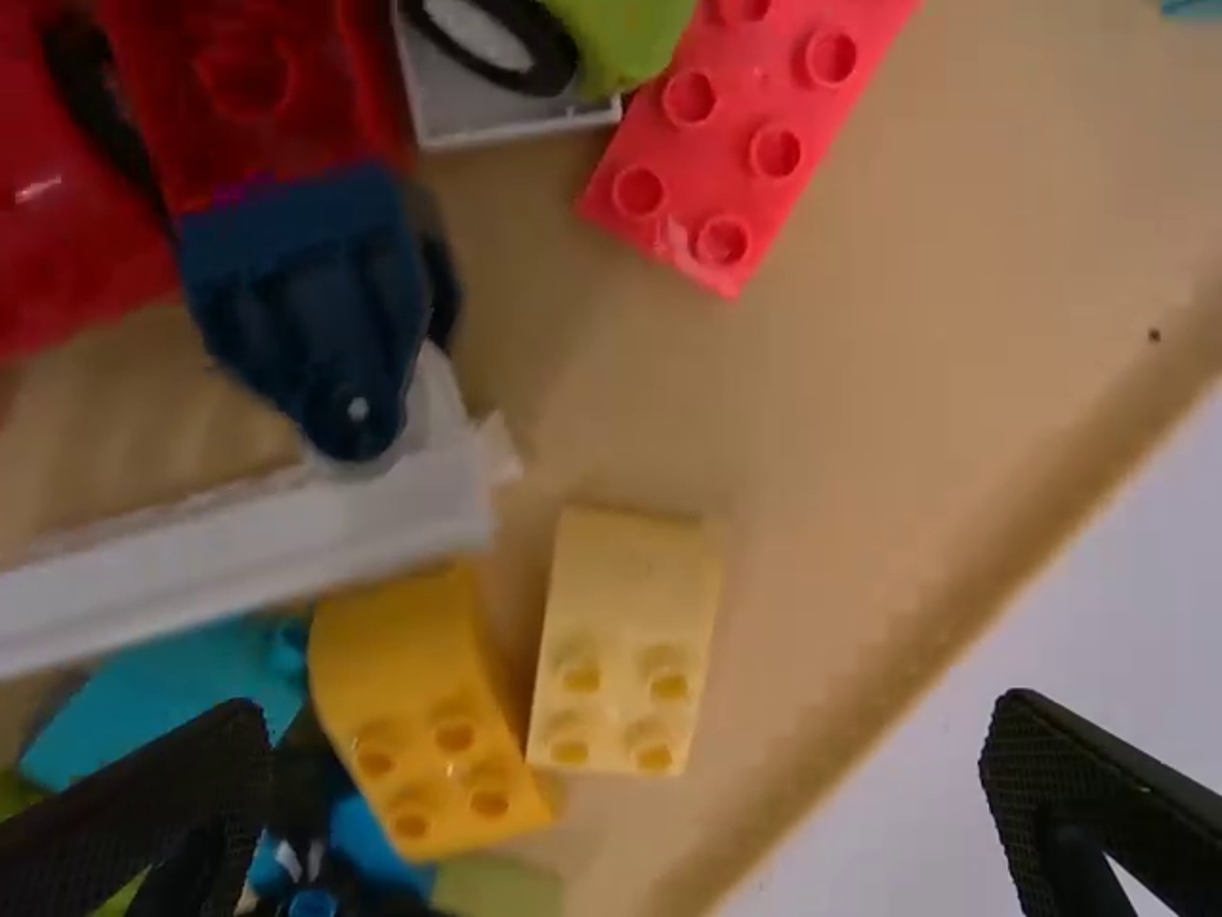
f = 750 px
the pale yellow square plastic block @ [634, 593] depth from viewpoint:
14 cm
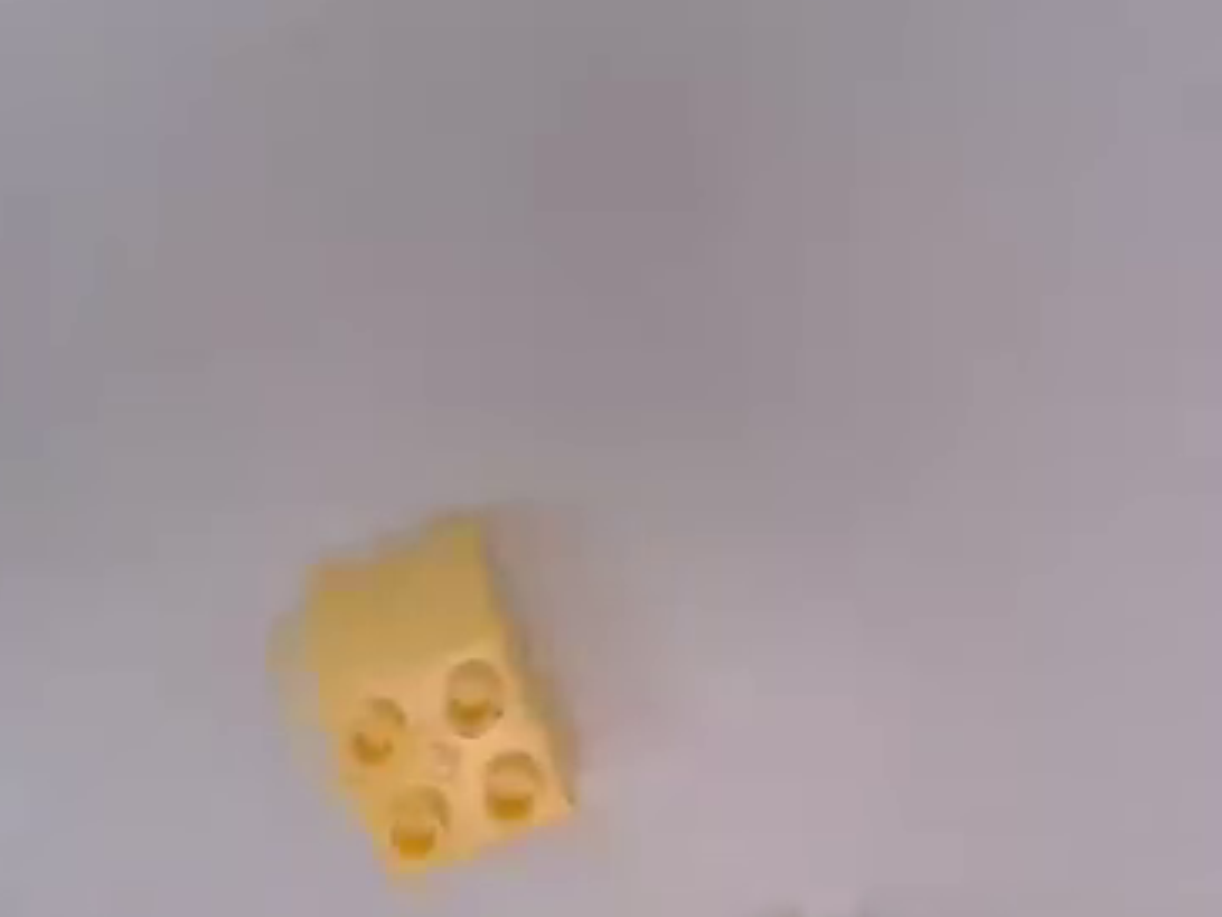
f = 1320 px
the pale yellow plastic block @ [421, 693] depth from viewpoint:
20 cm
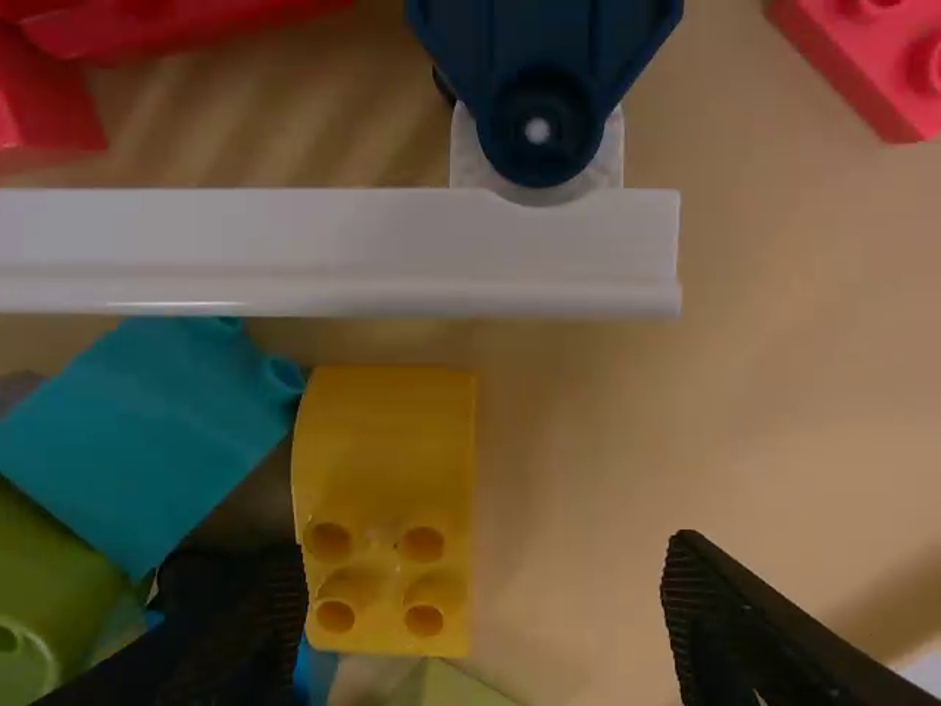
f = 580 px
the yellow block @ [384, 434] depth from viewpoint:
10 cm
